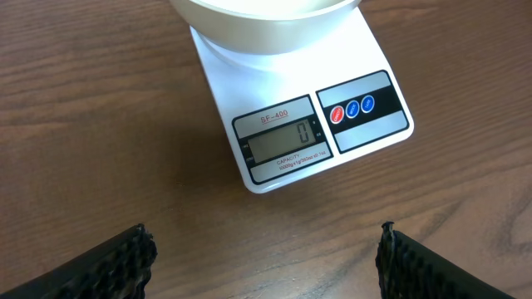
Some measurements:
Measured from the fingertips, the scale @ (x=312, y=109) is 15 centimeters away.
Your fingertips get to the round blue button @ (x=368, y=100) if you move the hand 8 centimeters to the right, 1 centimeter up and 15 centimeters forward.
